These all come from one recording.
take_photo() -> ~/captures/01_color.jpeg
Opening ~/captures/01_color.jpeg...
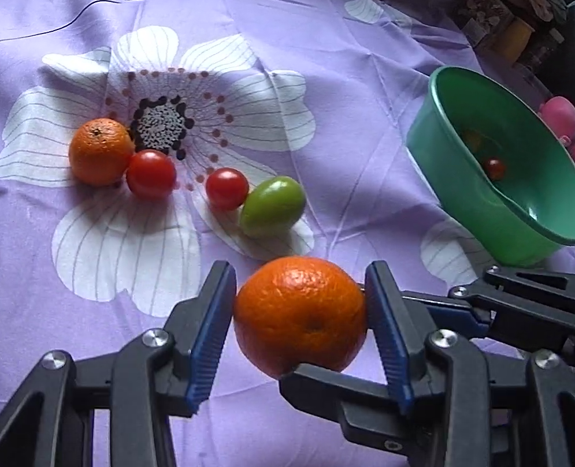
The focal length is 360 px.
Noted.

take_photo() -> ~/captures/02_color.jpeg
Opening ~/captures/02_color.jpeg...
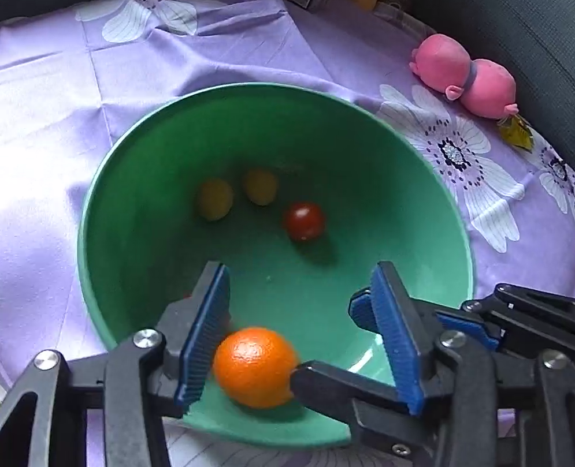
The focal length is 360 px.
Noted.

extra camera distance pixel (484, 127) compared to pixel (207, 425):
0.349 metres
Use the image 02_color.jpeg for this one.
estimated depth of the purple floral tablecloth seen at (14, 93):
0.241 metres
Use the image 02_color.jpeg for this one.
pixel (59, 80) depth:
0.263 metres
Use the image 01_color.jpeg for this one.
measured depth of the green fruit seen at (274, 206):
0.205 metres
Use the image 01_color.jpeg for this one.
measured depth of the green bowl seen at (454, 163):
0.219 metres
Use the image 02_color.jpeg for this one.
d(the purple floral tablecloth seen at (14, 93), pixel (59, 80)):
0.050 metres
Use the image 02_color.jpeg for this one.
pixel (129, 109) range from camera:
0.251 metres
